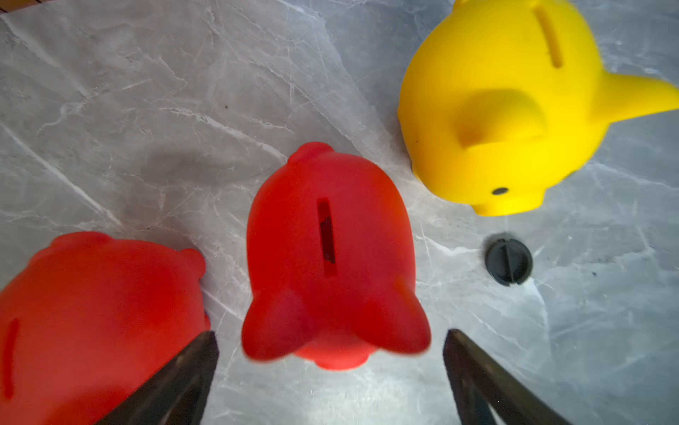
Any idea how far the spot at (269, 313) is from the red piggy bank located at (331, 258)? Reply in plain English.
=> Around 34 mm.
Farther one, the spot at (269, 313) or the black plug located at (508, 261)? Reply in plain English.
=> Probably the black plug located at (508, 261).
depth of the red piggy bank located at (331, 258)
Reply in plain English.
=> Approximately 105 mm.
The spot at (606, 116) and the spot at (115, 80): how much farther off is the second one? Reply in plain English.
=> The spot at (115, 80) sits 118 mm further back.
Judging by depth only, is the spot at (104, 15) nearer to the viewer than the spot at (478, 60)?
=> No.
